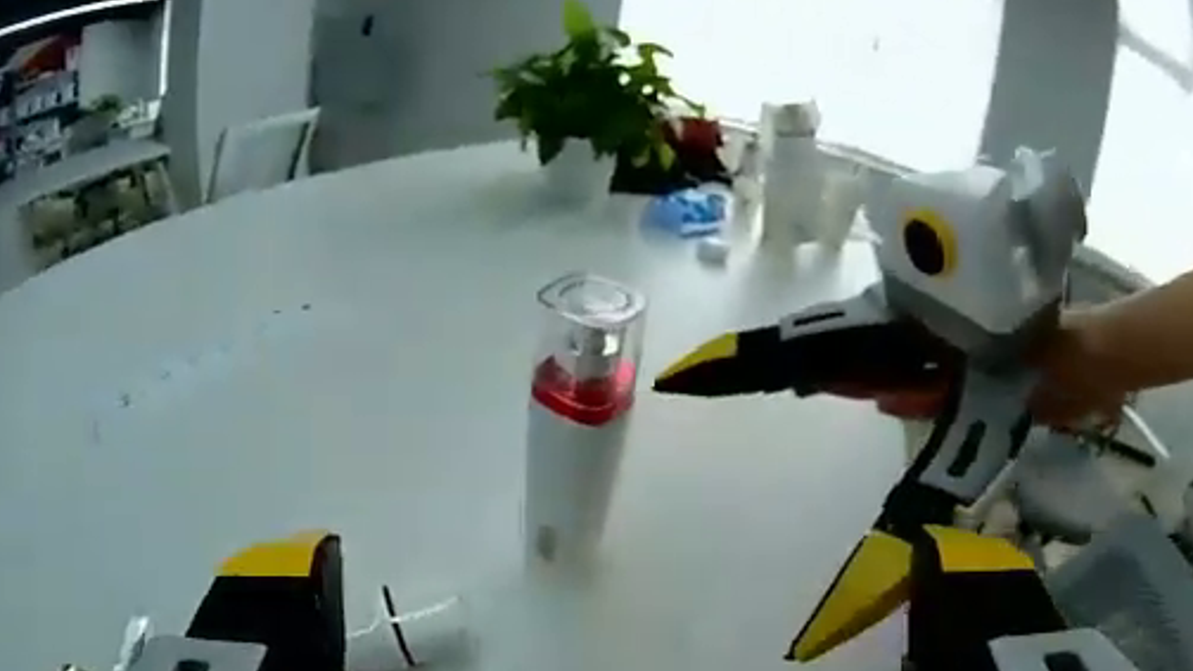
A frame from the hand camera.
- Farther one, the potted plant or the white bottle at pixel (594, 316)?
- The potted plant
- Jaw opening for the white bottle at pixel (594, 316), in mm? No need to be exact.
- 41 mm
